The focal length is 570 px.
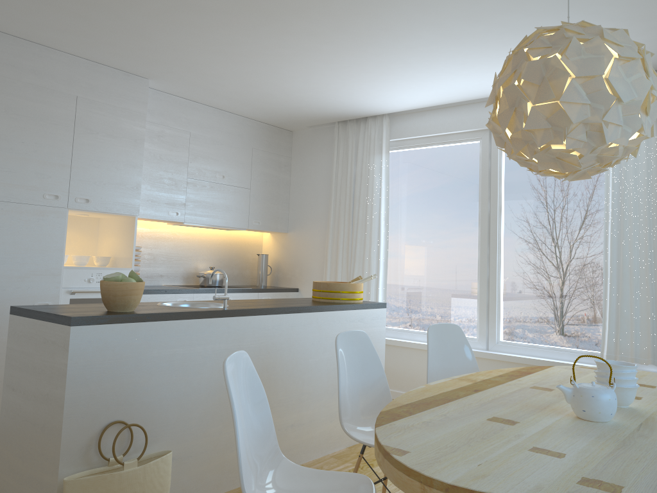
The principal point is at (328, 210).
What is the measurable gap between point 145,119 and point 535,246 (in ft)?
11.2

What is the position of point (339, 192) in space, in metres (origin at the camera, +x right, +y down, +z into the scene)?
(0.11, -0.18, 5.86)

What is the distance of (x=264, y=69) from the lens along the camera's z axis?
4420 millimetres

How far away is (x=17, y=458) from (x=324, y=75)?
323 centimetres

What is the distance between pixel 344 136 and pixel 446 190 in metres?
1.29

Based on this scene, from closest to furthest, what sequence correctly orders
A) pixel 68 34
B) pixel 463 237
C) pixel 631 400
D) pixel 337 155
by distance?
pixel 631 400, pixel 68 34, pixel 463 237, pixel 337 155

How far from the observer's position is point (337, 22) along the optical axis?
138 inches

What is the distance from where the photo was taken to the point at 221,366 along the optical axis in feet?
9.79

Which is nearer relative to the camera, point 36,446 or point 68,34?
point 36,446

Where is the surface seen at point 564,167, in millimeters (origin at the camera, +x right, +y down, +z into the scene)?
(909, -164, 2184)

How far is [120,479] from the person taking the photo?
236cm

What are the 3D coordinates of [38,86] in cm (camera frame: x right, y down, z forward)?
(-208, -89, 406)

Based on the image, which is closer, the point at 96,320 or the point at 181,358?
the point at 96,320

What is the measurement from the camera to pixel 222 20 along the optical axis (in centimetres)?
356

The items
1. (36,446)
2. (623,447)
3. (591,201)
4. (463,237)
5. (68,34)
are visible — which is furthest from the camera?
(463,237)

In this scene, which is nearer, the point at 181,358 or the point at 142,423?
the point at 142,423

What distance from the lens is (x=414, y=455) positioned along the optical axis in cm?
147

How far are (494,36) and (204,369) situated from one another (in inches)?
105

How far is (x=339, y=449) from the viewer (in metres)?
3.74

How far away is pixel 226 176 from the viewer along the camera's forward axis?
566 cm

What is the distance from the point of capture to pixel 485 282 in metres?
4.90

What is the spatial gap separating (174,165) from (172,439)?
2954mm

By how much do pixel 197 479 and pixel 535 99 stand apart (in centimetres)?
238
